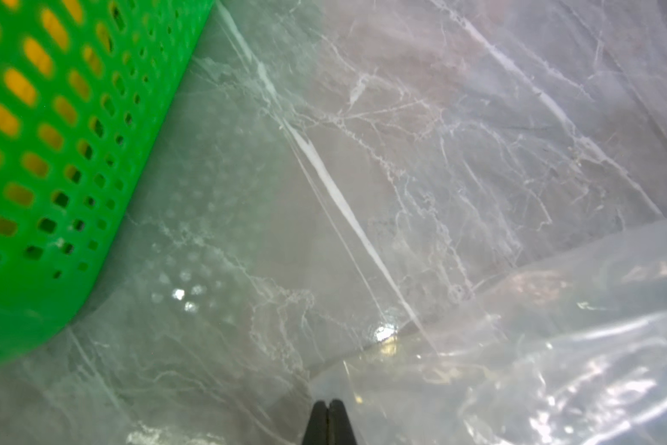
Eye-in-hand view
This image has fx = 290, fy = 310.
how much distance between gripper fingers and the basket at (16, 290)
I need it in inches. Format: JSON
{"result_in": 3.8}
